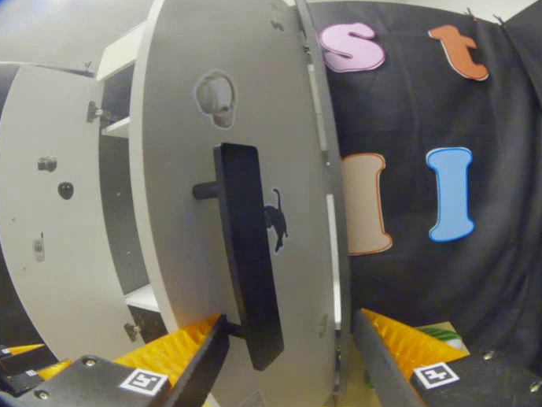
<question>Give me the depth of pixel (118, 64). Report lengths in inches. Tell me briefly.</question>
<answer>16.5 in from the camera.</answer>
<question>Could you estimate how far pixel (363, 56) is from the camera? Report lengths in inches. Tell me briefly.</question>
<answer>22.5 in.</answer>
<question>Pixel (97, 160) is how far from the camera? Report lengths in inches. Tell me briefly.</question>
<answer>Around 17.5 in.</answer>
